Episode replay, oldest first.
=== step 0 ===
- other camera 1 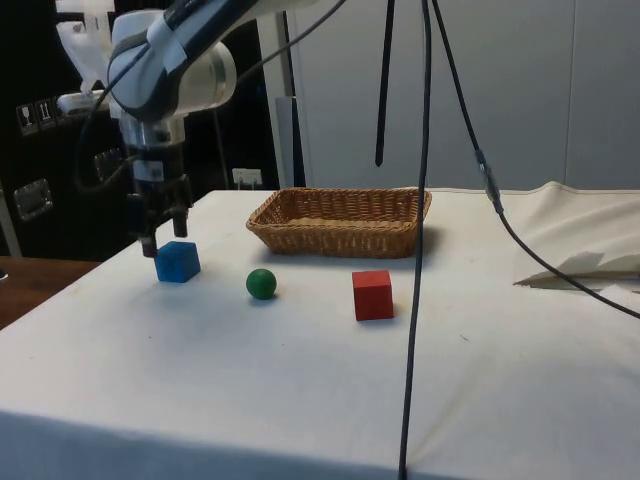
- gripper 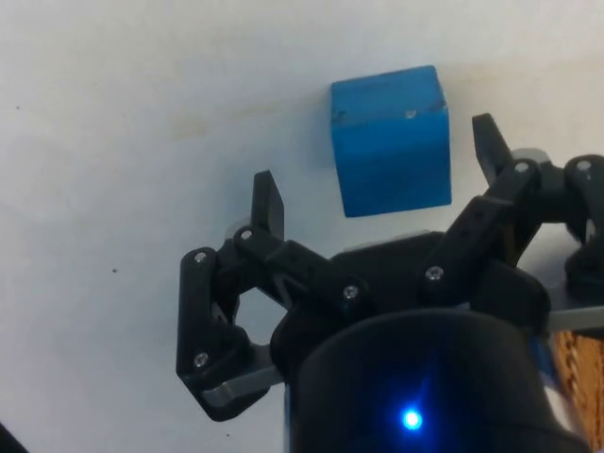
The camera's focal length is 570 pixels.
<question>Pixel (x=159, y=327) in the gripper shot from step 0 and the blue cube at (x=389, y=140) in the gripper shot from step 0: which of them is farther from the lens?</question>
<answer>pixel (x=159, y=327) in the gripper shot from step 0</answer>
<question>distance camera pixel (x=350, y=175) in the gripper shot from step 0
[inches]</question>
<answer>10.1</answer>
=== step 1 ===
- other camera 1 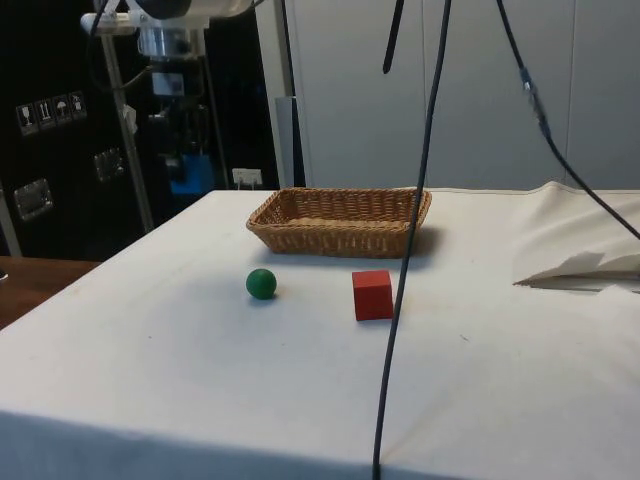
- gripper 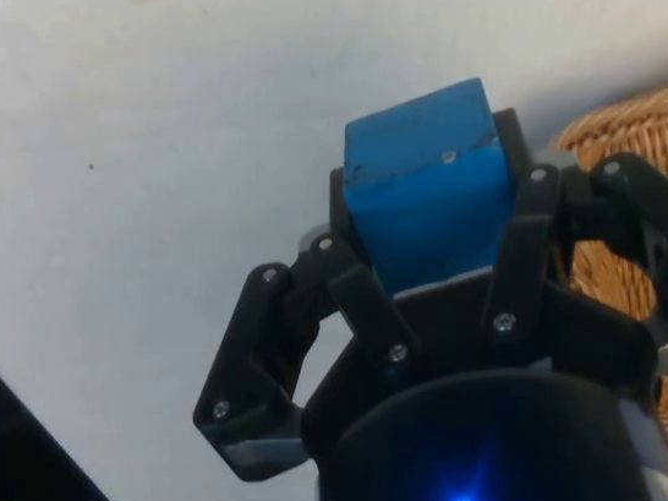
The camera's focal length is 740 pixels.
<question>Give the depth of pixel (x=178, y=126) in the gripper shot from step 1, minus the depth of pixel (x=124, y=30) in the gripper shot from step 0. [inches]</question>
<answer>6.3</answer>
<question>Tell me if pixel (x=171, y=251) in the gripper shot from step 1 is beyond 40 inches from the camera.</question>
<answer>No.</answer>
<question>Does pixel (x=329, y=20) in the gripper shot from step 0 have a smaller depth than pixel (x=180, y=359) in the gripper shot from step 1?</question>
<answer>Yes.</answer>
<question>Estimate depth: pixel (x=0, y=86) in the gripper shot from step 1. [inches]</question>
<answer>16.7</answer>
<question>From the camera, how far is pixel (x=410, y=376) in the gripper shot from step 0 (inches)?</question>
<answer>4.3</answer>
